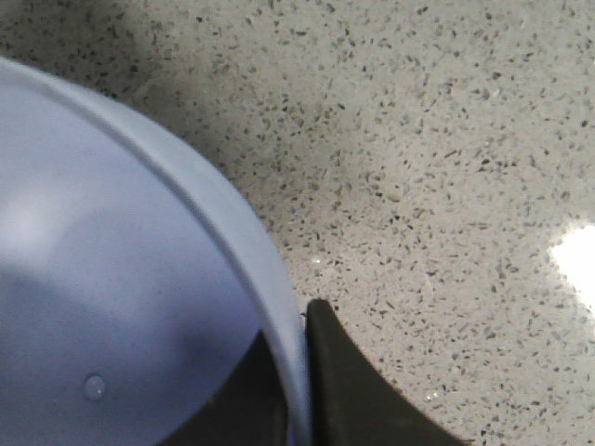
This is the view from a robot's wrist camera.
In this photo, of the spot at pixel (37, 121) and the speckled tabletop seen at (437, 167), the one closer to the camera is the spot at pixel (37, 121).
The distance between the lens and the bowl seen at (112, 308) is 15.2 centimeters.
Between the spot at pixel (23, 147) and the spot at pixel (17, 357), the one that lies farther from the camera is the spot at pixel (17, 357).
